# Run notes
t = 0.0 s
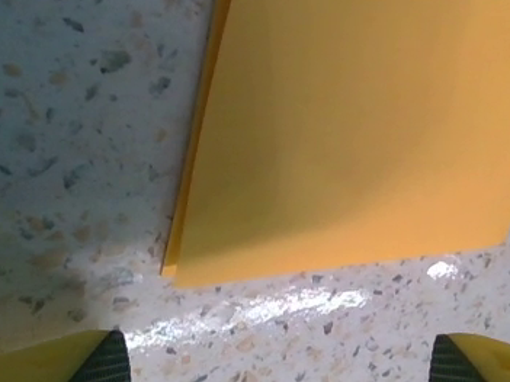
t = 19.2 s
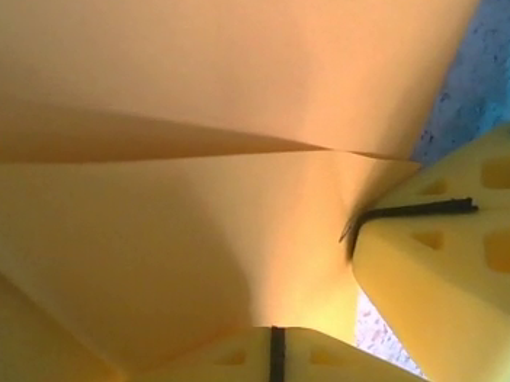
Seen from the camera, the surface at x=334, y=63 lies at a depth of 0.084 metres.
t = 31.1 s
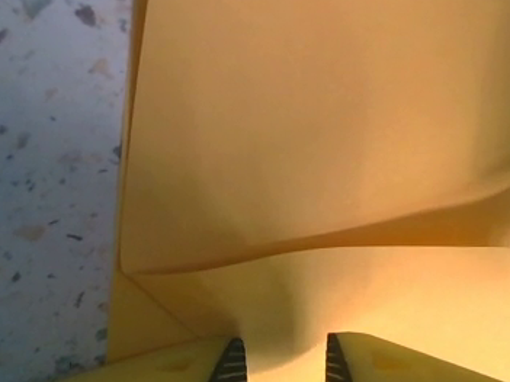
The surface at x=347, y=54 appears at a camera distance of 0.085 metres.
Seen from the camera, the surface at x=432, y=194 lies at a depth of 0.108 metres.
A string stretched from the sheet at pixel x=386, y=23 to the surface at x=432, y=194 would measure 0.036 metres.
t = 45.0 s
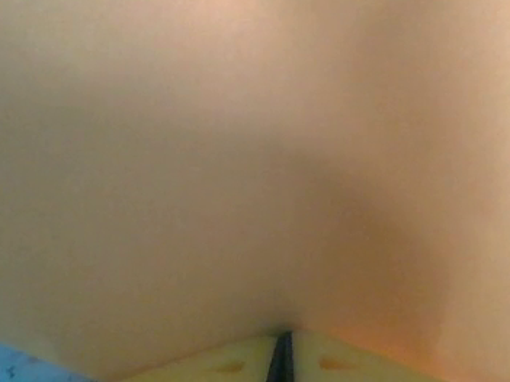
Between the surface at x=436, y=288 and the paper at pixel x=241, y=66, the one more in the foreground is the paper at pixel x=241, y=66.
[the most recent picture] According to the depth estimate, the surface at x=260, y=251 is 0.080 metres from the camera.
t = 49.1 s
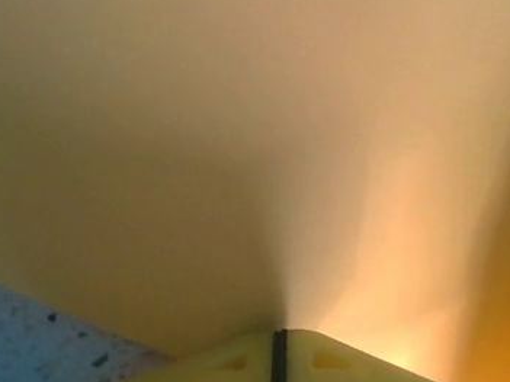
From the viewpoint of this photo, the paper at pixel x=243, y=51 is 0.067 metres away.
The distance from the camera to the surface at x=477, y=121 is 0.096 metres.
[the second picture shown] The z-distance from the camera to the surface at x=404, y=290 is 0.105 metres.
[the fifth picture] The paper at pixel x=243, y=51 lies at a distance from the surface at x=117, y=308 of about 0.036 metres.
